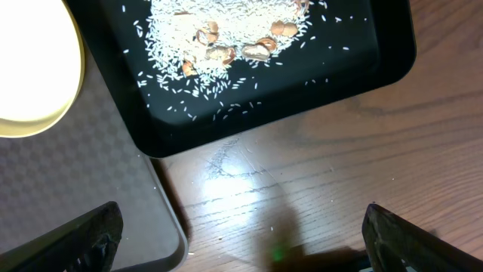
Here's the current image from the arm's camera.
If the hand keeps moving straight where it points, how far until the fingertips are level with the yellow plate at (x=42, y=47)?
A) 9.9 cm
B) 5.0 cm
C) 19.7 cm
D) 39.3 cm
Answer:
C
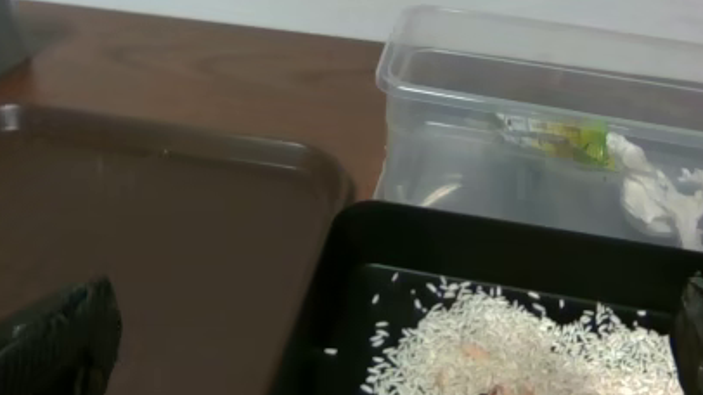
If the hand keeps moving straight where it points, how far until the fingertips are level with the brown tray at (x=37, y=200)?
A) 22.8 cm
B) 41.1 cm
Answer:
A
